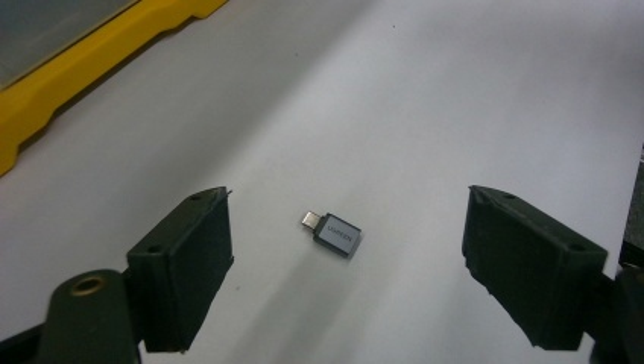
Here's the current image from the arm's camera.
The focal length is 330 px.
Say the depth of the small grey USB adapter at (334,232). In inches, please.
roughly 6.0 in

Find the distance between the white board at (424,91) and the camera. In inches, please.
roughly 8.1 in

Checking: how far is point (325,72) from my camera right now (inches)?
roughly 8.2 in

Camera distance of point (450,87) (inches)?
roughly 8.2 in

